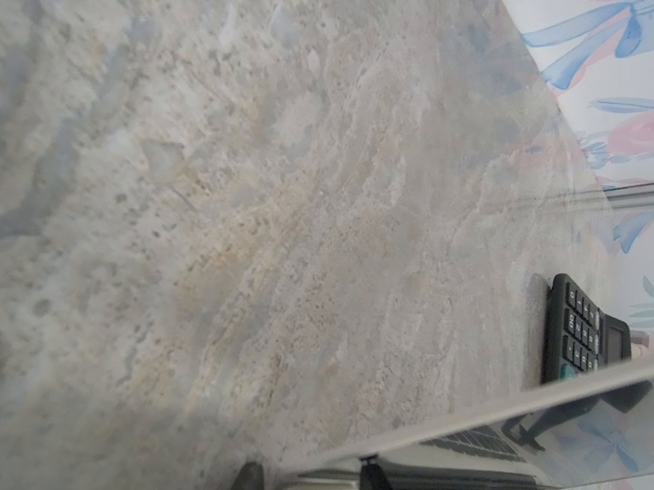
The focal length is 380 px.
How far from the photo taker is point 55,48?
6.9 centimetres

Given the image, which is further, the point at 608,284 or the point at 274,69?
the point at 608,284

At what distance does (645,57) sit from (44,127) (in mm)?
504

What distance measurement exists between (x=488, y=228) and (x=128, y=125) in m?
0.209

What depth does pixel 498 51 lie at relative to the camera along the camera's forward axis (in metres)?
0.266

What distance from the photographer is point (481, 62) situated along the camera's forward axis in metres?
0.238

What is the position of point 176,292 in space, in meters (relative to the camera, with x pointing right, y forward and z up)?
(-0.033, 0.082, -0.010)

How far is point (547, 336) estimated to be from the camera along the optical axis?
31.6cm

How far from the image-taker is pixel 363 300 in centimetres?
13.2

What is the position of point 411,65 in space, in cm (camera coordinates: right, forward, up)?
(3.6, 17.0, 7.2)

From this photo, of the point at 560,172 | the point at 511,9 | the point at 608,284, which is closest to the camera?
the point at 511,9

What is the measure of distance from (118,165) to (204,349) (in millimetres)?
41

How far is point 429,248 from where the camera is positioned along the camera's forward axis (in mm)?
172

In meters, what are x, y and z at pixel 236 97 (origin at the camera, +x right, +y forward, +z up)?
(-0.023, 0.098, 0.035)

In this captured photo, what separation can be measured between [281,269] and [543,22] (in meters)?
0.357

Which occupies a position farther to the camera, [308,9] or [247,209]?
[308,9]

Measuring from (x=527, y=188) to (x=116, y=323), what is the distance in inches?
12.09

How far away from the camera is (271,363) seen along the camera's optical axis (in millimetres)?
100

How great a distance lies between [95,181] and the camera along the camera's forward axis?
0.072 m

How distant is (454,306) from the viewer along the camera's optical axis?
19.1 cm

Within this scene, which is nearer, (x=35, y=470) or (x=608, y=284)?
(x=35, y=470)

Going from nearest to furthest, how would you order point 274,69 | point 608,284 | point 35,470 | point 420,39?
point 35,470 → point 274,69 → point 420,39 → point 608,284

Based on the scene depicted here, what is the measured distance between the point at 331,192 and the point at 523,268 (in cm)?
22.2
